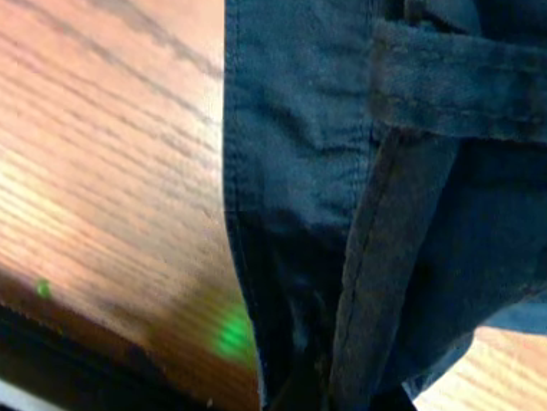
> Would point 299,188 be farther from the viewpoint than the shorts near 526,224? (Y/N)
Y
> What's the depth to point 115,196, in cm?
16.7 centimetres
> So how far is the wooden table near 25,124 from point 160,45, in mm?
57 millimetres
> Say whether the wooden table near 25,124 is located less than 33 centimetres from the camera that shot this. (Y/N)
Y
